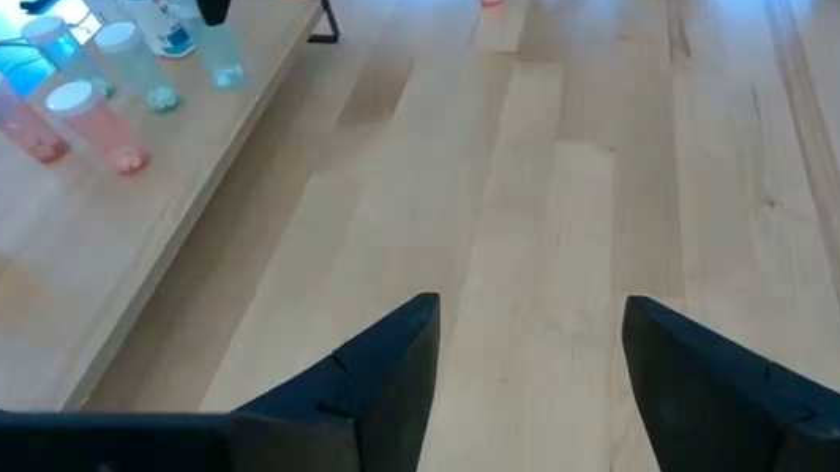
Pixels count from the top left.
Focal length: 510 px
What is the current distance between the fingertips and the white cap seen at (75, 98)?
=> ~13.5 in
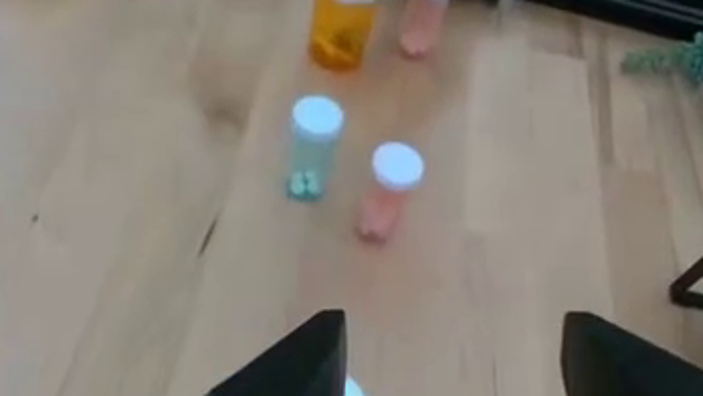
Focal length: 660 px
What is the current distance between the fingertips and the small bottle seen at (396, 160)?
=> ~9.2 in
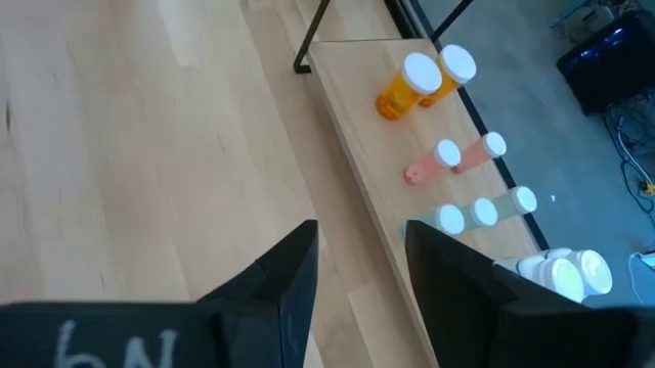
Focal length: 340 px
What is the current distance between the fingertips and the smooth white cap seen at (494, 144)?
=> ~11.5 in
